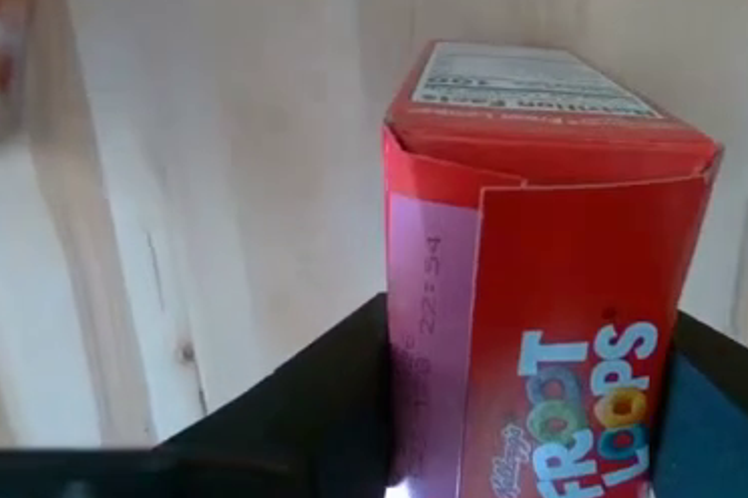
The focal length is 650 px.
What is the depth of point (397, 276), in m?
0.08
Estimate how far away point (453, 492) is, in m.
0.09
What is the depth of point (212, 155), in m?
0.21
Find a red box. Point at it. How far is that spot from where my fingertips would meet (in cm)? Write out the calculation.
Where the fingertips would meet: pixel (521, 325), depth ≈ 11.0 cm
Red box: pixel (547, 175), depth ≈ 7.3 cm
Forward = object depth - fingertip depth = 7.3 - 11.0 = -3.7 cm
Right of the fingertips ≈ 0.0 cm
Down from the fingertips ≈ -2.3 cm
Straight-line distance = √(forward² + right² + down²) = √((-3.7)² + 0.0² + (-2.3)²) = 4.4 cm
